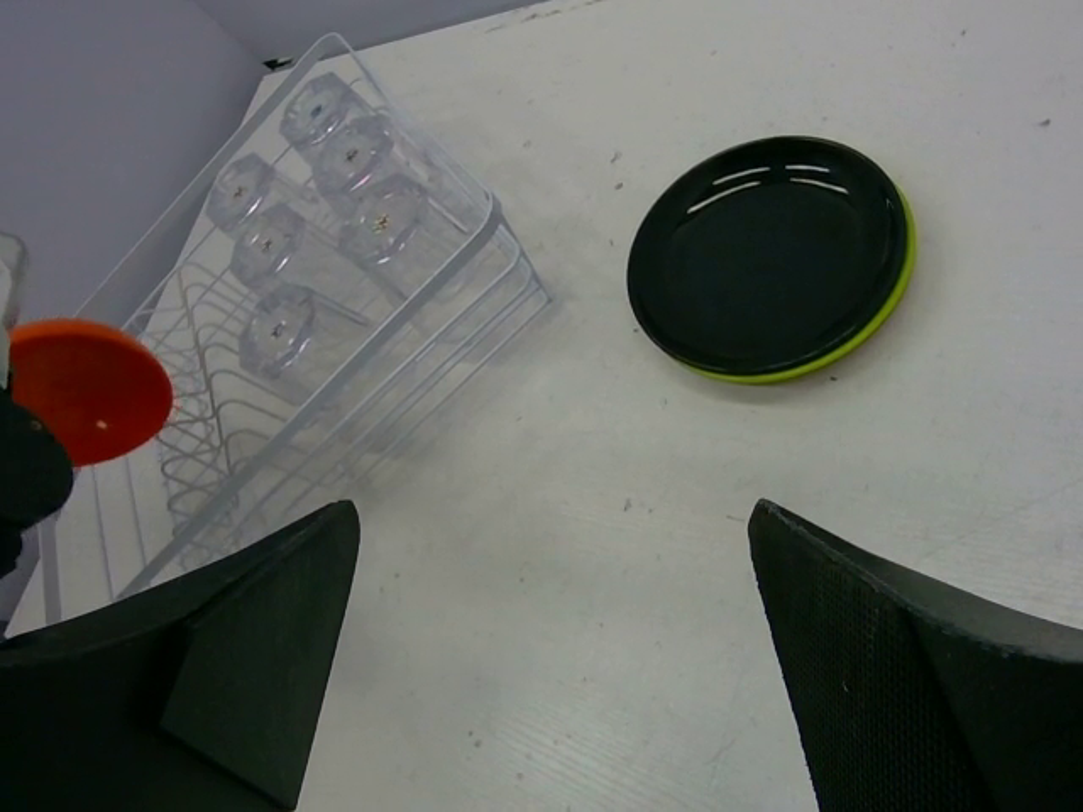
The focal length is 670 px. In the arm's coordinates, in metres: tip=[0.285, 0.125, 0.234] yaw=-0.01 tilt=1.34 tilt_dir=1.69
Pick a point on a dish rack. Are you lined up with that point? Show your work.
Dish rack: at (307, 373)
Going straight down, the gripper lands at: (773, 615)
Offset right in the picture ≈ -0.248 m
Offset up in the picture ≈ 0.155 m
Picture right, in the arm's axes = (cos(yaw), sin(yaw)) = (cos(-0.01), sin(-0.01)) = (1.000, -0.010)
Picture up, in the arm's axes = (-sin(yaw), cos(yaw)) = (0.010, 1.000)
Move = offset right × picture right + offset up × picture up = -0.248 × (1.000, -0.010) + 0.155 × (0.010, 1.000) = (-0.246, 0.157) m
Goal = tip + move = (0.285, 0.125) + (-0.246, 0.157) = (0.039, 0.282) m
Length of the move = √((-0.246)² + 0.157²) = 0.292 m
Lined up (within 0.02 m)? 0.292 ≥ 0.02, so no
